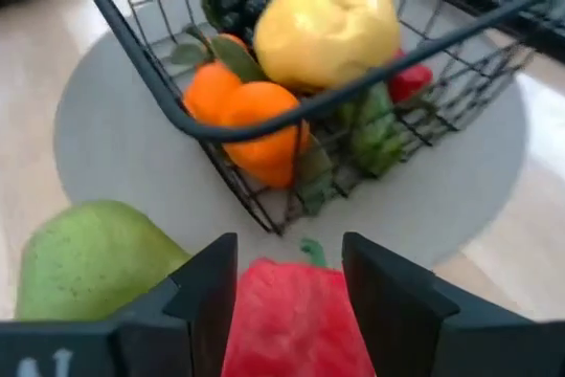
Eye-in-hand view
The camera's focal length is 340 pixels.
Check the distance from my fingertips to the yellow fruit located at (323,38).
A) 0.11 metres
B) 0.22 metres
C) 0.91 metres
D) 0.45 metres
A) 0.11 metres
